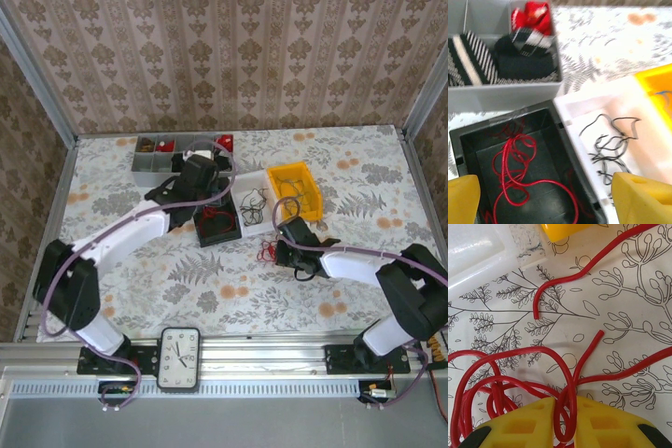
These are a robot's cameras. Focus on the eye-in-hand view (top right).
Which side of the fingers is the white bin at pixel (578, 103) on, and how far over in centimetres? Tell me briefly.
About 4.4 cm right.

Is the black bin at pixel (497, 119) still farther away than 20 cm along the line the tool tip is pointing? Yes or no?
no

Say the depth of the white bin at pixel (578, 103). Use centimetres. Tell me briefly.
Maybe 23.7 cm.

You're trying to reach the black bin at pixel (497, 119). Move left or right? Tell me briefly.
Going by the photo, left.

